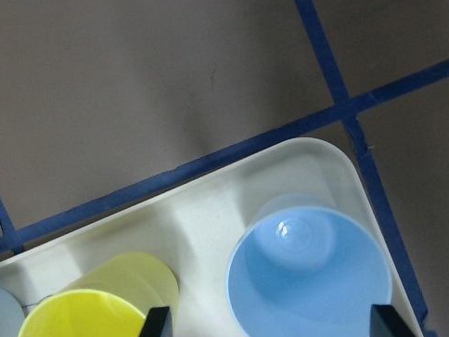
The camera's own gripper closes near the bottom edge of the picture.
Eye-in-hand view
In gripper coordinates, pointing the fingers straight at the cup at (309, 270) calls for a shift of 3.4 centimetres to the right and 2.1 centimetres down.
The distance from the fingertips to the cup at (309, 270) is 12.4 centimetres.
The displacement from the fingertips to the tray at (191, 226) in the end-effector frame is 4.3 centimetres to the left, 0.7 centimetres up and 12.3 centimetres forward.
